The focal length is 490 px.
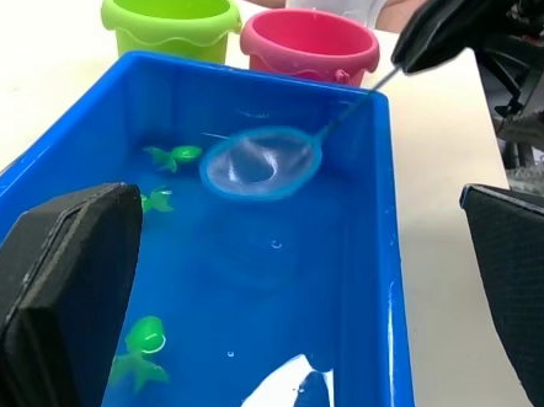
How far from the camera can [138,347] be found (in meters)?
0.215

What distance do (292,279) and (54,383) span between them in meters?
0.211

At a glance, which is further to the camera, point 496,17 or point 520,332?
point 496,17

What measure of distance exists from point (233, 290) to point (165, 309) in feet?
0.122

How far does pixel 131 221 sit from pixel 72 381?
36 millimetres

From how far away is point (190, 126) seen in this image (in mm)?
356

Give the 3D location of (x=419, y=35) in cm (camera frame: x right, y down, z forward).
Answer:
(8.8, -10.1, 29.1)

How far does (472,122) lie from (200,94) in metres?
0.297

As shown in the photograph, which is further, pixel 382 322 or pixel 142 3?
pixel 142 3

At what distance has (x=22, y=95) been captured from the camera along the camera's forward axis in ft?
1.395

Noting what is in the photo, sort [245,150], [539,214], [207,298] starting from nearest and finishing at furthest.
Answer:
1. [539,214]
2. [207,298]
3. [245,150]

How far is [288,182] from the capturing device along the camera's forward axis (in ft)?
1.047

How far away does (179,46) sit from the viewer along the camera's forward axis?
0.370 meters

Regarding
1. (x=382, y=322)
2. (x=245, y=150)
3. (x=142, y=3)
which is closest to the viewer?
(x=382, y=322)

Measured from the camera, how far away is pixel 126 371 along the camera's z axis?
20.8 centimetres

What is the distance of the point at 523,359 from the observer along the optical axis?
0.250 feet

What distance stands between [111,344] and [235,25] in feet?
1.195

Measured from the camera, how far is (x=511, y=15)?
264 mm

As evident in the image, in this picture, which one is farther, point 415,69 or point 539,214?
point 415,69

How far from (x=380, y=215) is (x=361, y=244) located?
0.082ft

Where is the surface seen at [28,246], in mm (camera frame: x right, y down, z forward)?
(-33, 6, 64)

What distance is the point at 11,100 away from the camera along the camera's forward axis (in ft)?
1.369

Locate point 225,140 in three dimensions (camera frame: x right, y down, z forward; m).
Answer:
(-0.034, -0.045, 0.349)
